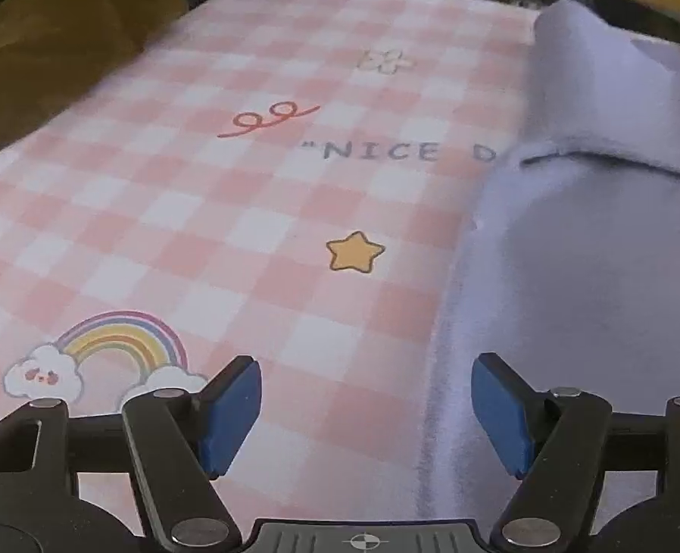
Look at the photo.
Looking through the camera, the spot at pixel (358, 352) is about 22.0 centimetres away.
The spot at pixel (666, 150) has a depth from the camera of 27.5 centimetres.
Between the spot at pixel (454, 104) and the spot at pixel (0, 454), the distance is 31.9 centimetres.
The spot at pixel (488, 68) is at a depth of 37.0 centimetres.
